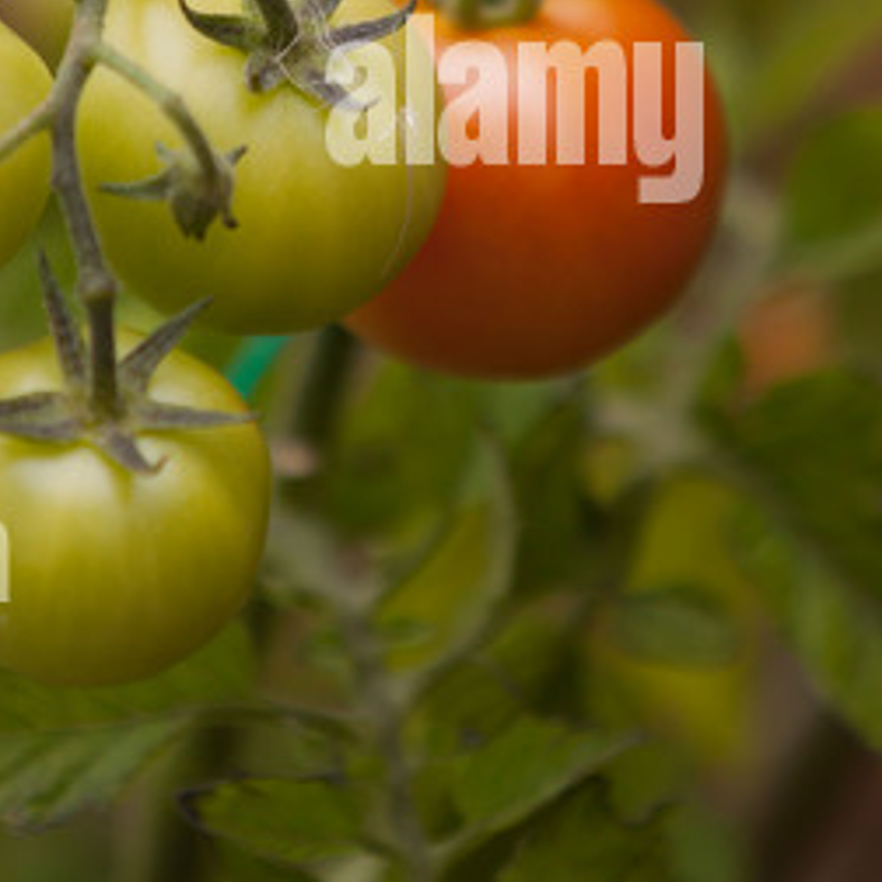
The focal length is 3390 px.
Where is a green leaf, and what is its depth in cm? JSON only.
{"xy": [873, 435], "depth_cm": 59.8}
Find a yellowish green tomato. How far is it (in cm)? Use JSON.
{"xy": [281, 166], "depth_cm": 44.4}
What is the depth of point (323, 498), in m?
0.624
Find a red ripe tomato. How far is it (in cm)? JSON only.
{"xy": [551, 211], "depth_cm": 50.4}
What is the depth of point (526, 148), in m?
0.502
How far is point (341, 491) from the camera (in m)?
0.625
